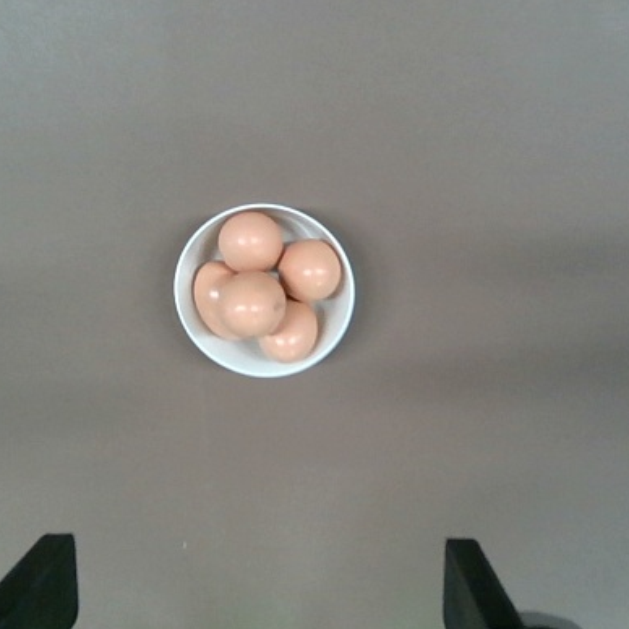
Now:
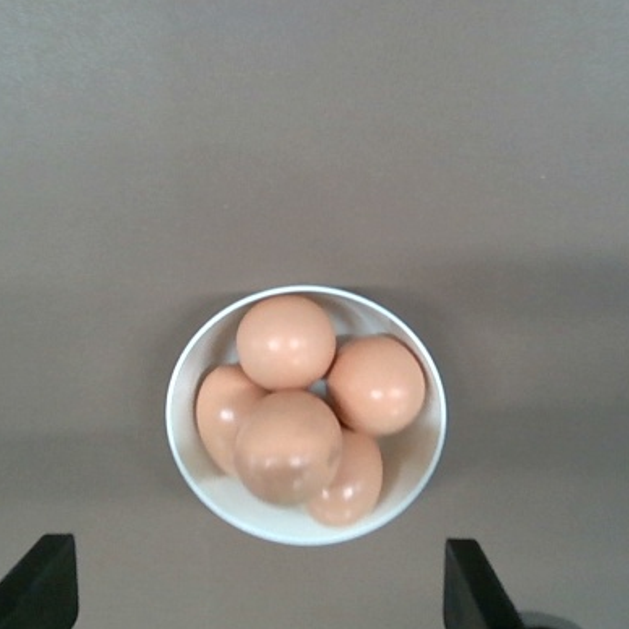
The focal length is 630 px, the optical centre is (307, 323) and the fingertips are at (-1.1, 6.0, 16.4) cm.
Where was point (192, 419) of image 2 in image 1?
[191, 297]
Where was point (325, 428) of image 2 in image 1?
[272, 289]
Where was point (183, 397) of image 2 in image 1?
[185, 282]
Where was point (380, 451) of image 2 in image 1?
[316, 317]
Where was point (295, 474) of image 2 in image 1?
[254, 315]
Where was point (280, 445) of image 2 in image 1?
[243, 298]
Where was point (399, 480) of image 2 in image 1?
[326, 333]
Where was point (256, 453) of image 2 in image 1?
[230, 306]
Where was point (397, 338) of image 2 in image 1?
[325, 240]
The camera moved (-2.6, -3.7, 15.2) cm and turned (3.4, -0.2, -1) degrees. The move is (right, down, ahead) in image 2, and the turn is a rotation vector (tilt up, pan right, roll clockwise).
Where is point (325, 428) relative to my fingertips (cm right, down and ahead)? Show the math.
In image 1: (272, 289)
Lens distortion: small
With the camera's turn undone = (272, 289) rotated by (-3.4, 0.2, 1) degrees = (275, 326)
Disparity in y = 326 − 428 = -102 px
Pixels from centre = 326 − 323 = 3 px
Depth = (focal length × move down − pixels from centre × move ahead) / disparity = (630 × (-3.7) − 3 × 15.2) / (-102) = (-2331 − 45.6) / (-102) = -2376.6 / (-102) = 23.3 cm
Right of the camera = (x − centre x) × depth / focal length = (325 − 307) × 23.3 / 630 = 0.7 cm
Down from the camera = (y − centre y) × depth / focal length = (428 − 323) × 23.3 / 630 = 3.9 cm
Offset = (right, down, depth) − fingertips = (0.7, 3.9, 23.3) − (-1.1, 6.0, 16.4) = (1.8, -2.1, 6.9) cm
Between the fingers? no
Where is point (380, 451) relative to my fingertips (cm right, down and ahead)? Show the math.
In image 1: (316, 317)
Lens distortion: small
With the camera's turn undone = (316, 317) rotated by (-3.4, 0.2, 1) degrees = (318, 355)
Disparity in y = 355 − 451 = -96 px
Pixels from centre = 355 − 323 = 32 px
Depth = (focal length × move down − pixels from centre × move ahead) / disparity = (630 × (-3.7) − 32 × 15.2) / (-96) = (-2331 − 486.4) / (-96) = -2817.4 / (-96) = 29.3 cm
Right of the camera = (x − centre x) × depth / focal length = (380 − 307) × 29.3 / 630 = 3.4 cm
Down from the camera = (y − centre y) × depth / focal length = (451 − 323) × 29.3 / 630 = 6.0 cm
Offset = (right, down, depth) − fingertips = (3.4, 6.0, 29.3) − (-1.1, 6.0, 16.4) = (4.5, 0.0, 12.9) cm
Between the fingers? no
